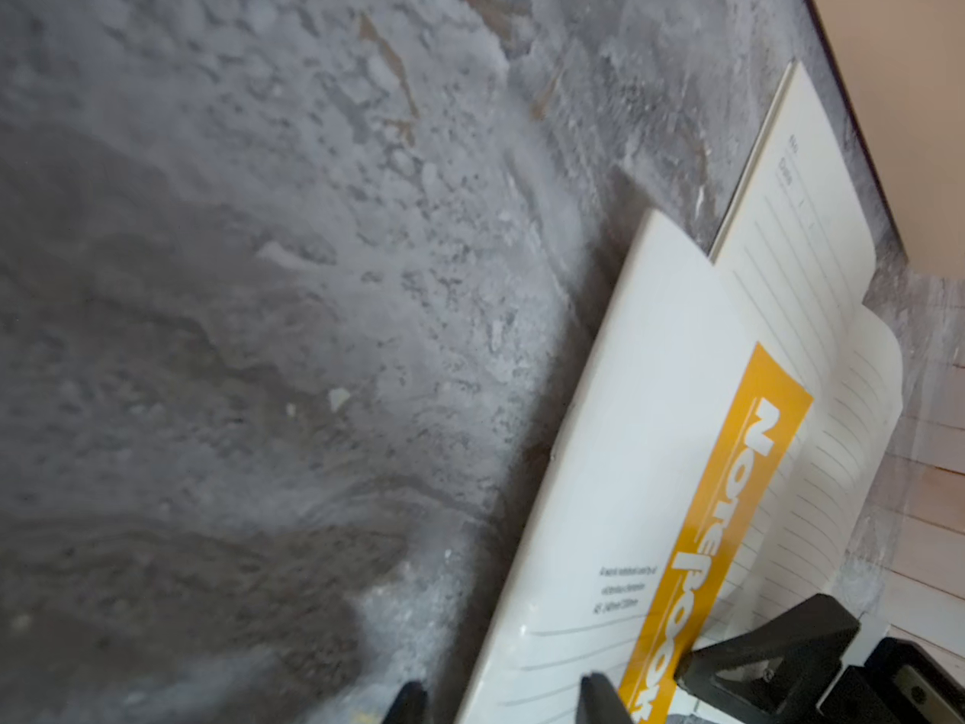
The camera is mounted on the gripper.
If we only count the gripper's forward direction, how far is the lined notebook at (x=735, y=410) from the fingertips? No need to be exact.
0.10 metres
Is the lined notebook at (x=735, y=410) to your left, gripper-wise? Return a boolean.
false
